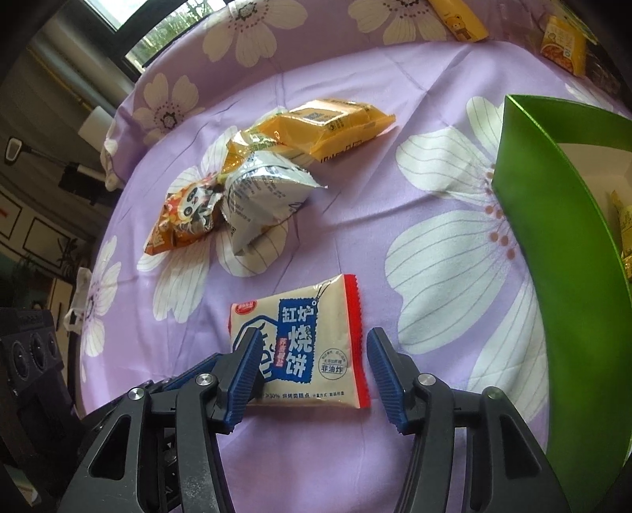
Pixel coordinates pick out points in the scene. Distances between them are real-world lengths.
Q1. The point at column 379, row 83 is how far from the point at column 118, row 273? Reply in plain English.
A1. My estimate is 0.421 m.

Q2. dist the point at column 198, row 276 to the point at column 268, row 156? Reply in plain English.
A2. Approximately 0.116 m.

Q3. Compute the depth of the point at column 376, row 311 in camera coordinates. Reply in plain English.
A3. That's 0.129 m.

